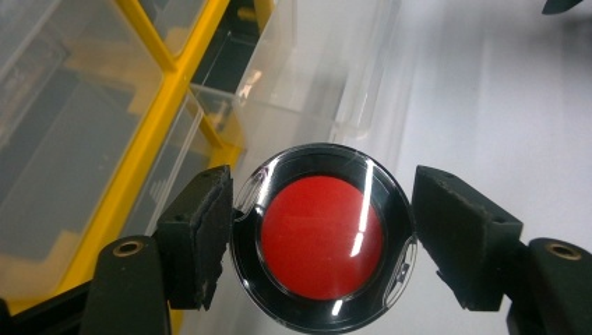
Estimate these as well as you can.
**Question:** For the red disc, is its width over 60 millimetres? Yes or no?
**Answer:** no

